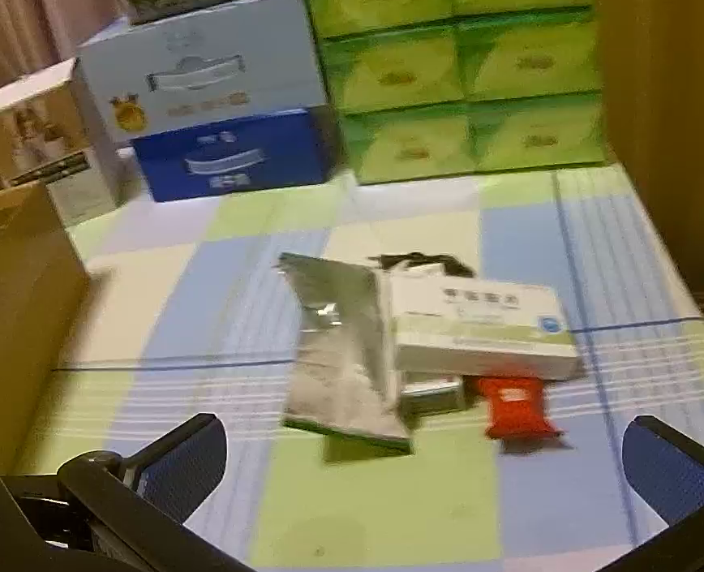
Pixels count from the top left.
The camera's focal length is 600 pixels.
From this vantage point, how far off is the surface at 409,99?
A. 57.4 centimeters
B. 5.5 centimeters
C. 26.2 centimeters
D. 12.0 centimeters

A

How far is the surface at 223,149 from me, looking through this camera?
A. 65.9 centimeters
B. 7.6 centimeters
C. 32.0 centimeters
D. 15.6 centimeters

A

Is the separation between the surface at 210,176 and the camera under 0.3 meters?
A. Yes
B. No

B

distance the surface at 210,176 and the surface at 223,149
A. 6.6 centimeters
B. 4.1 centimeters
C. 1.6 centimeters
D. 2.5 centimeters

B

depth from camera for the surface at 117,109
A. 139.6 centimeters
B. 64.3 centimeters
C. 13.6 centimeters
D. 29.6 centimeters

B

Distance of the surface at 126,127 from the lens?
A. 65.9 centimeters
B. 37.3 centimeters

A

